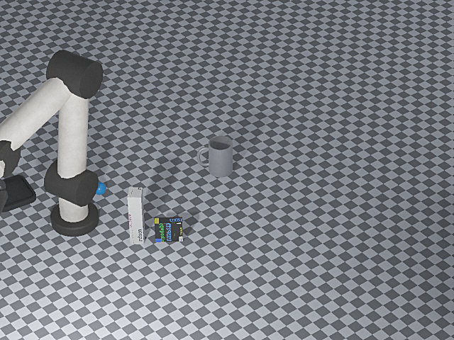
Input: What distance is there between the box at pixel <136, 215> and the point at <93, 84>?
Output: Close to 0.40 m.
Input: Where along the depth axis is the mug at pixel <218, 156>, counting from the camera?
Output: I'd say 3.91 m.
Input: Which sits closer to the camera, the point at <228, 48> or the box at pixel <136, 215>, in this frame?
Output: The box at pixel <136, 215> is closest.
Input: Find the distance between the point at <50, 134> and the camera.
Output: 4.14 m.
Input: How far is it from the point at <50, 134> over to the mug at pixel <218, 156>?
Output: Somewhere around 0.60 m.
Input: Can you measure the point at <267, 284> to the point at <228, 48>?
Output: Somewhere around 1.22 m.
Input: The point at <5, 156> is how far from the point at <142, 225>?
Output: Estimated: 0.45 m.
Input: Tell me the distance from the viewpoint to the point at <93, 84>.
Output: Somewhere near 3.52 m.
